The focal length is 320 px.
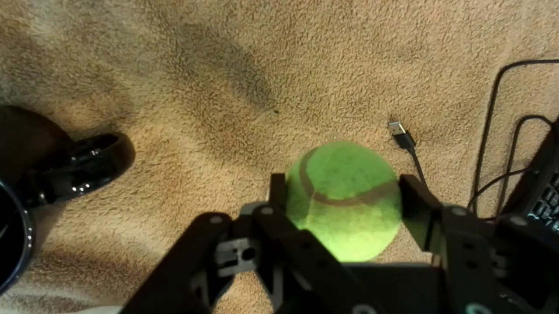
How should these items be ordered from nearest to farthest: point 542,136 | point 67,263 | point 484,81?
1. point 67,263
2. point 484,81
3. point 542,136

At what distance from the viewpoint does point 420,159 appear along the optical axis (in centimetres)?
31.5

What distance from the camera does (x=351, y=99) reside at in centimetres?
27.4

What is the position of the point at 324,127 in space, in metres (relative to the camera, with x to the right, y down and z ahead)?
(0.036, -0.026, 0.268)

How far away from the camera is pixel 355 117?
27.7 cm

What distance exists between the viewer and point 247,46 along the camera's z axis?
9.22 inches

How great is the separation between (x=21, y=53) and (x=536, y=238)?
26.9cm

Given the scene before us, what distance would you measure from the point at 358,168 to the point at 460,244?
58mm

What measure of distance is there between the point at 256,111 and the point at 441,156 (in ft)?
0.647

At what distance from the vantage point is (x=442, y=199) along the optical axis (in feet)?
1.114

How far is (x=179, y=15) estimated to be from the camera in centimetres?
21.4

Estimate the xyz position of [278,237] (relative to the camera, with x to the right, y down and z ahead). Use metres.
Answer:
(-0.001, 0.024, 0.098)

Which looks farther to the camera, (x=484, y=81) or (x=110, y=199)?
(x=484, y=81)

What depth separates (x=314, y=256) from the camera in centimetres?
9.0

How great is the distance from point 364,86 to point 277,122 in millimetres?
84

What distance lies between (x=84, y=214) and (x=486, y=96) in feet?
1.211

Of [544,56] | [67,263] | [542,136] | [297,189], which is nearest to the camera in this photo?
[297,189]

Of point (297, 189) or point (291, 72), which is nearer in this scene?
point (297, 189)

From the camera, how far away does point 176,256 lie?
96 mm

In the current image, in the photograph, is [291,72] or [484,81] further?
[484,81]

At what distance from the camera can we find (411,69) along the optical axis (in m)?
0.286

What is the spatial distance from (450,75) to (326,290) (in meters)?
0.293

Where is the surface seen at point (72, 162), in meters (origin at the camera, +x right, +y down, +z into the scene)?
(-0.101, 0.002, 0.154)
